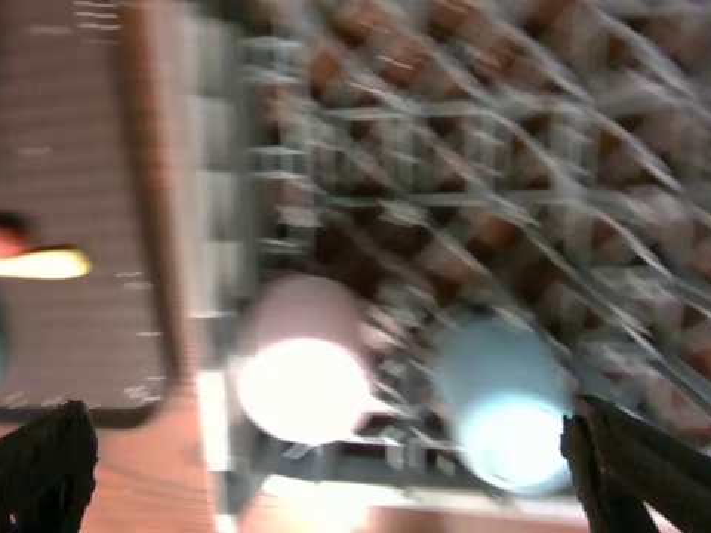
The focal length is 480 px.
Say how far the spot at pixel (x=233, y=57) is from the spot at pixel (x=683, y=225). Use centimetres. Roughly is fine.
28 cm
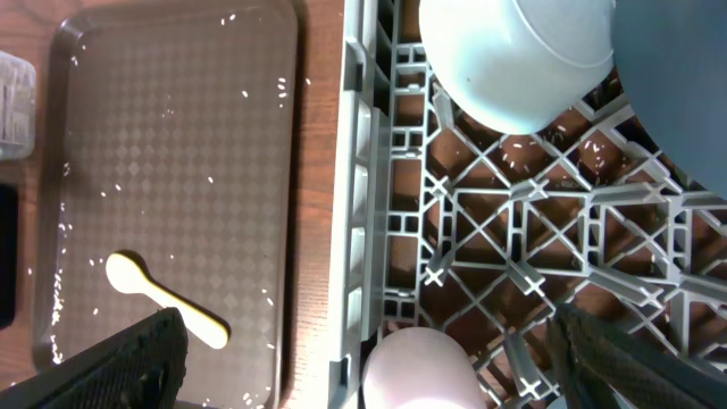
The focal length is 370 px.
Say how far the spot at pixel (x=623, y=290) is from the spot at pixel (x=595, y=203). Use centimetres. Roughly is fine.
6 cm
